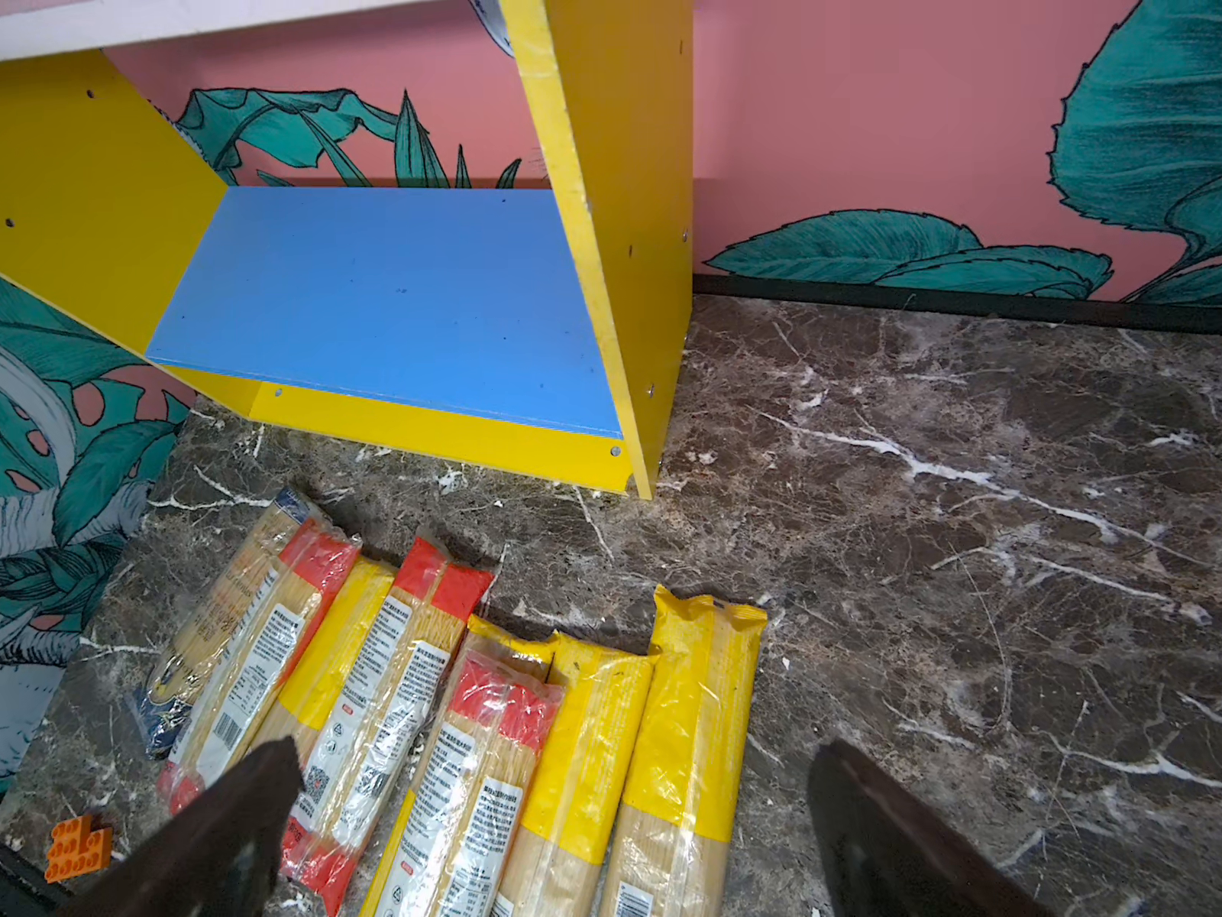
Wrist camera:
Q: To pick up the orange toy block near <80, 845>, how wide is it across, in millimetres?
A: Something like 57 millimetres.
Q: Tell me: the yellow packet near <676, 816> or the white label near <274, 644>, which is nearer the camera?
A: The yellow packet, it seems.
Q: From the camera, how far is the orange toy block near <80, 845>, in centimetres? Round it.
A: Around 50 centimetres.
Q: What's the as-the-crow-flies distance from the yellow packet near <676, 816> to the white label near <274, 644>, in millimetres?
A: Just about 376 millimetres.
